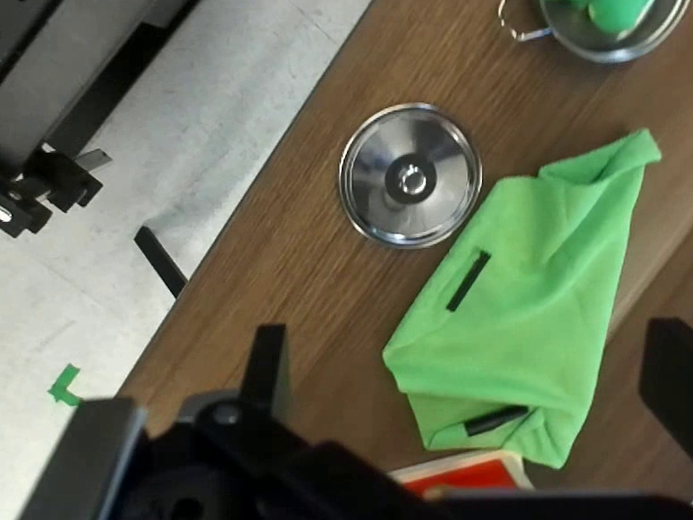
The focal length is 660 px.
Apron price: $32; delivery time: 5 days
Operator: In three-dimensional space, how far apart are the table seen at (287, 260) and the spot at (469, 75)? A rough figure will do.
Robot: 0.17 metres
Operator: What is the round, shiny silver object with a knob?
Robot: It is a metal pot lid.
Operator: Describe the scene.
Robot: A wooden table seen from above holds a green cloth with black marks, a round metal lid, and part of a metal pot with something green inside. A red and white item is partly visible near the bottom, and black gripper parts show at the edges. To the left is a pale floor with some dark equipment.
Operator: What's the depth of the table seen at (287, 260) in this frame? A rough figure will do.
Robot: 0.46 metres
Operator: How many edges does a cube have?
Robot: A cube has 12 edges.
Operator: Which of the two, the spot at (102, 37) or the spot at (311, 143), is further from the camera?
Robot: the spot at (311, 143)
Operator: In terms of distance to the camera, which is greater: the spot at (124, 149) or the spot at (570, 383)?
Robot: the spot at (124, 149)
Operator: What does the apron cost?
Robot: It costs $32.
